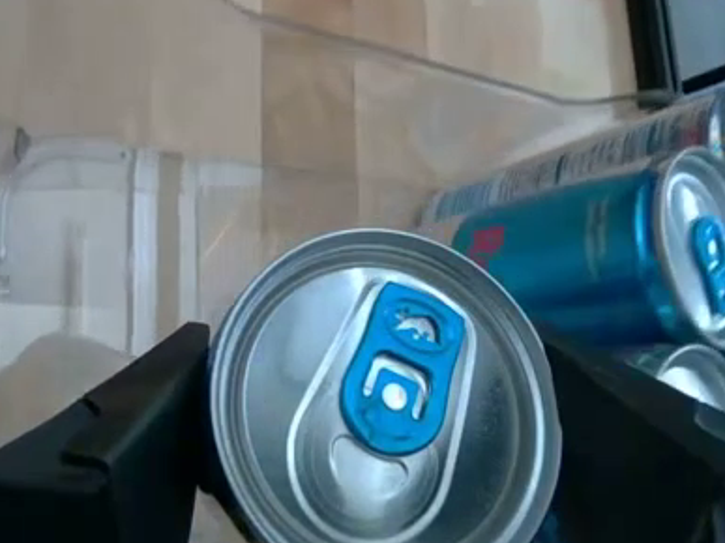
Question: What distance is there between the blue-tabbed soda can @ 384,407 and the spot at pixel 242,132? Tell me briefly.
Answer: Just about 18.1 cm.

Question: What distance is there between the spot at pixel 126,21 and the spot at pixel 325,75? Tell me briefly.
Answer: Just about 8.8 cm.

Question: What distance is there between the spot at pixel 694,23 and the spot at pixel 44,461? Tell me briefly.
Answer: Just about 298.5 cm.

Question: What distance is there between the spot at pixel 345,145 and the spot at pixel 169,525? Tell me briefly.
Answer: Just about 22.4 cm.

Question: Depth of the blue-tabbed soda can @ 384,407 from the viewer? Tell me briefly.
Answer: Estimated at 8.7 cm.

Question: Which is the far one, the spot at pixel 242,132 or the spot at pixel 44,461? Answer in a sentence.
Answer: The spot at pixel 242,132 lies farther out.

